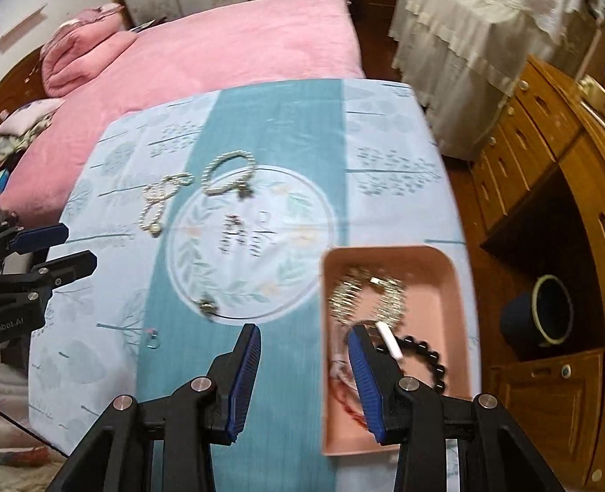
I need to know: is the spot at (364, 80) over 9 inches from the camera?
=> yes
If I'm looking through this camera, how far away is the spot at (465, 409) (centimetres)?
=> 6.0 centimetres or so.
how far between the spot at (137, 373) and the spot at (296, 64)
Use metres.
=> Close to 0.858 metres.
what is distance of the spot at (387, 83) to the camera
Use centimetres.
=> That's 43.3 centimetres.
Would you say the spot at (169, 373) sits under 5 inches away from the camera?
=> no
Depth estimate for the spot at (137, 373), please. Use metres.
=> About 0.246 metres from the camera.
